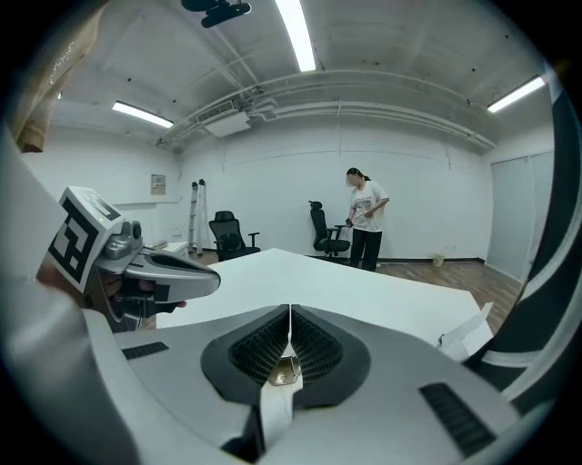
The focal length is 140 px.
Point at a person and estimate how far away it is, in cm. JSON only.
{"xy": [366, 218], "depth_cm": 171.5}
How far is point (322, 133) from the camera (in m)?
2.24
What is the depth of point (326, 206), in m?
2.48
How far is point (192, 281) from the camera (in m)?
0.13
